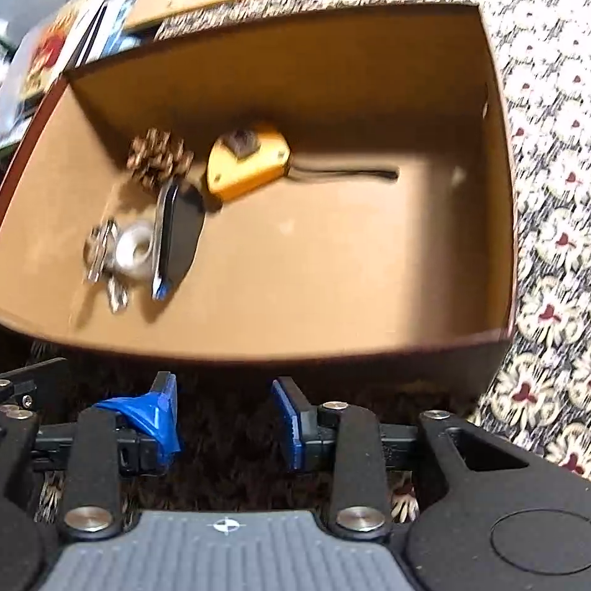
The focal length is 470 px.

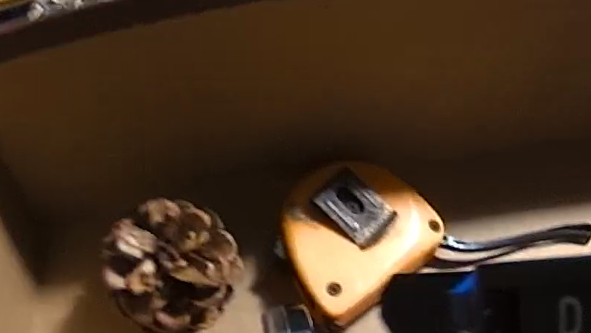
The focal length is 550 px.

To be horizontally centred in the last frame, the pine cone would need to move right.
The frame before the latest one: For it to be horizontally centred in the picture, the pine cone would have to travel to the right.
